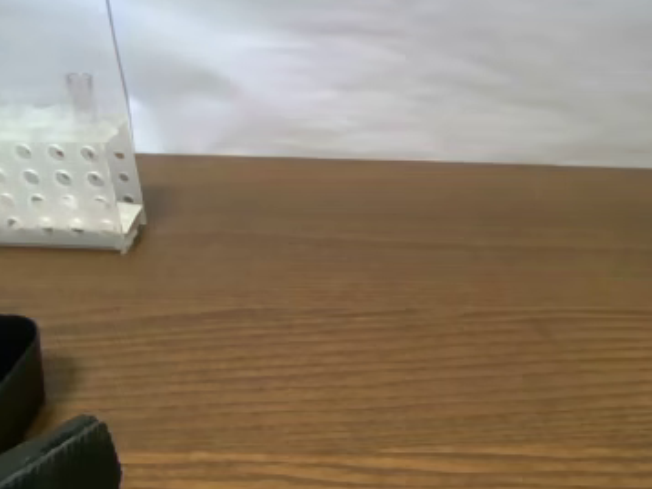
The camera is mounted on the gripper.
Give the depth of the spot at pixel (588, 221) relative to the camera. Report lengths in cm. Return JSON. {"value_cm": 51.8}
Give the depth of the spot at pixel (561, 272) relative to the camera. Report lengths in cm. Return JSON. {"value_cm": 44.7}
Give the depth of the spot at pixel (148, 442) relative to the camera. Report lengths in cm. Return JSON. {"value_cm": 31.8}
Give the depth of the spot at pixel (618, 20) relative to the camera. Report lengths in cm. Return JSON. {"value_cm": 54.5}
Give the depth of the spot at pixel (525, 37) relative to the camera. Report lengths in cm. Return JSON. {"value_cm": 56.0}
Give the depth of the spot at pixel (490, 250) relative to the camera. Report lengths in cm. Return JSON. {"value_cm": 47.7}
